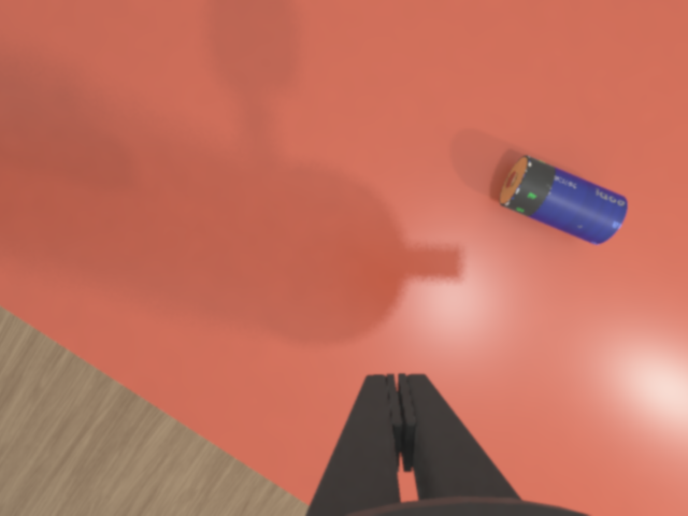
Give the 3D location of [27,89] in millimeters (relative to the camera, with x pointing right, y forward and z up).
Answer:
(-160, 209, 85)

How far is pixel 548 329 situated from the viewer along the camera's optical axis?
200 mm

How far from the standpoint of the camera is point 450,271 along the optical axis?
20.1 centimetres

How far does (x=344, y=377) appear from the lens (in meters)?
0.215

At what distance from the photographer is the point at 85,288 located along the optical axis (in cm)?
22.1

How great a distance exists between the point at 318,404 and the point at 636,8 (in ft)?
0.846

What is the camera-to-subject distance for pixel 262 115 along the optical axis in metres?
0.200

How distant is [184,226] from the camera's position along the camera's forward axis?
21.1cm

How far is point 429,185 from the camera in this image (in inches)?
7.73

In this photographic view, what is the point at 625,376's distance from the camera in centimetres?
20.0

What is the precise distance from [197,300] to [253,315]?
3.1 cm

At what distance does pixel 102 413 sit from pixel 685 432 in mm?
1131

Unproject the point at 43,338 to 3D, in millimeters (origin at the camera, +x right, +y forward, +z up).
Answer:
(-703, 969, -189)

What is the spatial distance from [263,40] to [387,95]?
0.067 metres

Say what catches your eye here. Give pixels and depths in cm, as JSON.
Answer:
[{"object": "battery", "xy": [563, 200], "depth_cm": 16.6}]
